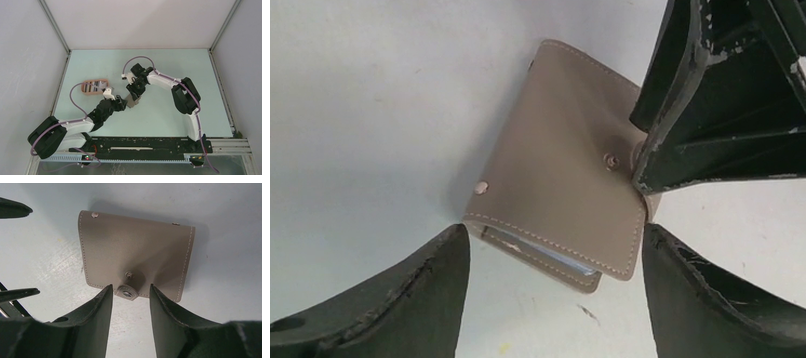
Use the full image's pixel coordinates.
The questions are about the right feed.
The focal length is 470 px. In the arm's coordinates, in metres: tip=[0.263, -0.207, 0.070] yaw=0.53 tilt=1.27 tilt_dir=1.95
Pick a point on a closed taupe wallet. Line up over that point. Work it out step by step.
Closed taupe wallet: at (559, 173)
Spot straight below the gripper: (492, 266)
Error right in the image ≈ 0.024 m
Error up in the image ≈ 0.041 m
Image right, in the arm's axes = (cos(yaw), sin(yaw)) = (cos(0.53), sin(0.53)) = (0.863, 0.506)
Image up, in the arm's axes = (-sin(yaw), cos(yaw)) = (-0.506, 0.863)
Move = error right · image right + error up · image up = 0.024 · (0.863, 0.506) + 0.041 · (-0.506, 0.863) = (0.000, 0.048) m
Goal = tip + move = (0.263, -0.207) + (0.000, 0.048) = (0.263, -0.159) m
Distance to move = √(0.000² + 0.048²) = 0.048 m
Lined up before moving (within 0.02 m)? 0.048 ≥ 0.02, so no
